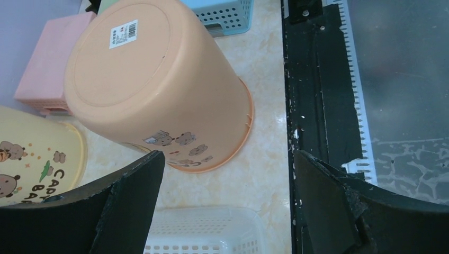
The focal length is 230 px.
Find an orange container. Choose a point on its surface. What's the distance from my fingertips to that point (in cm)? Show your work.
Where the fingertips would meet: at (228, 156), depth ~ 14.9 cm
Orange container: at (156, 92), depth ~ 24.4 cm
Ahead = object depth - fingertip depth = 24.4 - 14.9 = 9.5 cm
Right of the fingertips ~ -7.7 cm
Down from the fingertips ~ -5.6 cm
Distance = sqrt(ahead**2 + right**2 + down**2) = sqrt(9.5**2 + (-7.7)**2 + (-5.6)**2) = 13.4 cm
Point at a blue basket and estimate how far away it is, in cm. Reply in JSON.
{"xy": [225, 15], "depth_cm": 50.7}
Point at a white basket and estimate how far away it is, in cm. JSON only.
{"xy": [192, 230], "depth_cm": 35.5}
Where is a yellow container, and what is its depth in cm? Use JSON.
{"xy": [42, 144], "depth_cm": 48.4}
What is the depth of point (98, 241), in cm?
7.6
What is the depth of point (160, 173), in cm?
14.2
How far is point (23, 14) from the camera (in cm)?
68.0
